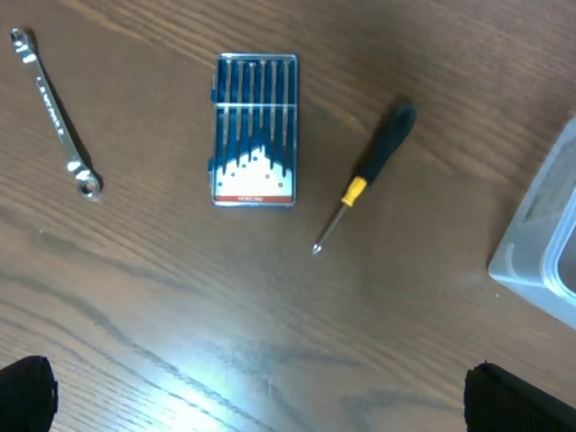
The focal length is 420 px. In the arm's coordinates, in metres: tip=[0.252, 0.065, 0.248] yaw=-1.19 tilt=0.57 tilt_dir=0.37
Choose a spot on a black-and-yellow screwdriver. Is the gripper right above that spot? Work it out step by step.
Black-and-yellow screwdriver: at (397, 122)
Going straight down, the gripper lands at: (258, 310)
Gap right in the image ≈ 0.120 m
Gap up in the image ≈ 0.162 m
Image right, in the arm's axes = (cos(yaw), sin(yaw)) = (cos(-1.19), sin(-1.19)) = (0.372, -0.928)
Image up, in the arm's axes = (-sin(yaw), cos(yaw)) = (0.928, 0.372)
Move = gap right × image right + gap up × image up = 0.120 × (0.372, -0.928) + 0.162 × (0.928, 0.372) = (0.195, -0.051) m
New position = tip + move = (0.252, 0.065) + (0.195, -0.051) = (0.447, 0.014) m
Distance to move = √(0.195² + (-0.051)²) = 0.202 m
Lined up (within 0.02 m)? 0.202 ≥ 0.02, so no
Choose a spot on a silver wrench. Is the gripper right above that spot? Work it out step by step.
Silver wrench: at (90, 183)
Going straight down, the gripper lands at: (258, 310)
Gap right in the image ≈ -0.146 m
Gap up in the image ≈ 0.107 m
Image right, in the arm's axes = (cos(yaw), sin(yaw)) = (cos(-1.19), sin(-1.19)) = (0.372, -0.928)
Image up, in the arm's axes = (-sin(yaw), cos(yaw)) = (0.928, 0.372)
Move = gap right × image right + gap up × image up = -0.146 × (0.372, -0.928) + 0.107 × (0.928, 0.372) = (0.045, 0.175) m
New position = tip + move = (0.252, 0.065) + (0.045, 0.175) = (0.297, 0.240) m
Distance to move = √(0.045² + 0.175²) = 0.181 m
Lined up (within 0.02 m)? 0.181 ≥ 0.02, so no
